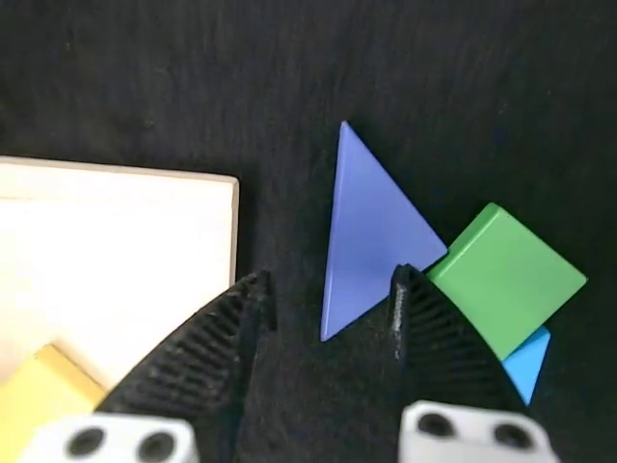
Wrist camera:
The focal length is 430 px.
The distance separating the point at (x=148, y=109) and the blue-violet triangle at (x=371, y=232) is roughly 7.3 centimetres.
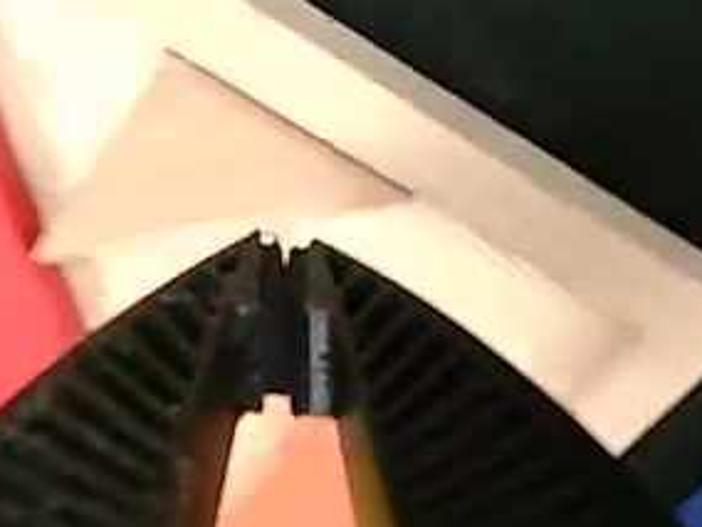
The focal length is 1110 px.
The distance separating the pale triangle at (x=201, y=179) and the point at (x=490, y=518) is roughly 6.4 centimetres.
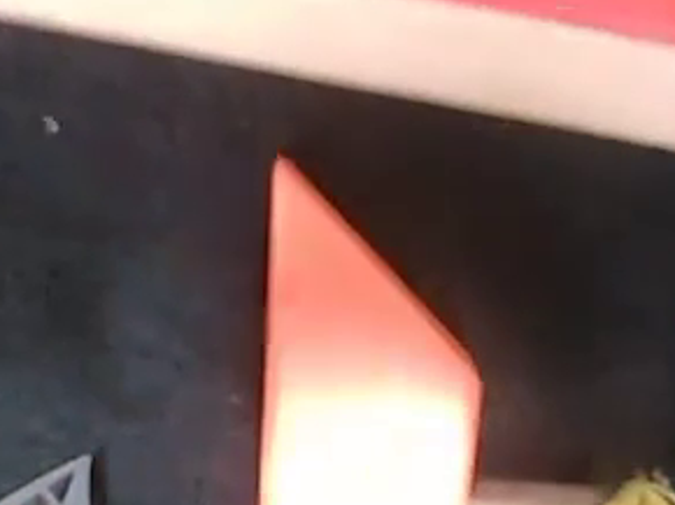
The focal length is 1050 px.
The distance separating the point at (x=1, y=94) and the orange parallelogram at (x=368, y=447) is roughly 6.6 centimetres.
